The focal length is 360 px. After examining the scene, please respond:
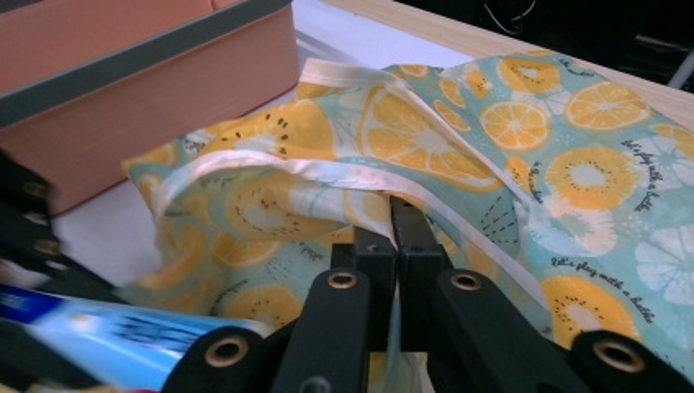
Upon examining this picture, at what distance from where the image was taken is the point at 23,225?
0.13 meters

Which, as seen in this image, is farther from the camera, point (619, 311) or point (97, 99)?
point (97, 99)

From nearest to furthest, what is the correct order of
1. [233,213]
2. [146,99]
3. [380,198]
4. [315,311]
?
[315,311]
[380,198]
[233,213]
[146,99]

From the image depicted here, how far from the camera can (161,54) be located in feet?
0.76

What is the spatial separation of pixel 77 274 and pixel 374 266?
11.9 centimetres

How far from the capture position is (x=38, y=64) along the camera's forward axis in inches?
13.37

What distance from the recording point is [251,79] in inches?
11.54

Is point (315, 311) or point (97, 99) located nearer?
point (315, 311)

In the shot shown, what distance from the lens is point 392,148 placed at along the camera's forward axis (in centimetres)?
13.7

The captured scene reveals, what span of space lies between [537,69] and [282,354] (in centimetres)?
30.1

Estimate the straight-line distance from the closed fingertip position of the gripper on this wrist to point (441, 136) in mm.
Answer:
51

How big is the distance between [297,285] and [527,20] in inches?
62.36

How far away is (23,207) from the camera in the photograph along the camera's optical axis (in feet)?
0.44

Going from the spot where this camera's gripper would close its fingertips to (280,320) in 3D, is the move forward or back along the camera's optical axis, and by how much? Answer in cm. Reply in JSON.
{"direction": "forward", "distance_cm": 6.9}

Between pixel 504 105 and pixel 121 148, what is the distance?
0.926 ft

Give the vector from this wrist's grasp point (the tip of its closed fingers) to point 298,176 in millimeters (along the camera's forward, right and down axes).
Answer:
(1, -24, -13)

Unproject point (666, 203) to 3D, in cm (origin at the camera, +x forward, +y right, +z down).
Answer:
(19.6, 17.8, 0.4)

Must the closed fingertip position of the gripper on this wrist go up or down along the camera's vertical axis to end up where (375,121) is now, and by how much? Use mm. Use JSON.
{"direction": "up", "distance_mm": 35}

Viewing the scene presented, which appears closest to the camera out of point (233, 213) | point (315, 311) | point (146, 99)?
point (315, 311)

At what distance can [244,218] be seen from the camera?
13.5 centimetres

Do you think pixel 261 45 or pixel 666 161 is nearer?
pixel 666 161

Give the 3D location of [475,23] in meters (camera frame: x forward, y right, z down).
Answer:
(1.341, 0.489, -0.654)

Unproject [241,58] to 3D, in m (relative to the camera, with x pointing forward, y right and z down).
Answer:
(0.275, -0.081, -0.107)

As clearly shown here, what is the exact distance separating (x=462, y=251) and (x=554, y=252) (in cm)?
10.9

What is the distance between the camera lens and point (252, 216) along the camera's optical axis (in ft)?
0.43

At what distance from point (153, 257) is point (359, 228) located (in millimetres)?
184

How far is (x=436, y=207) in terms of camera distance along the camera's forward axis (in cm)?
10.9
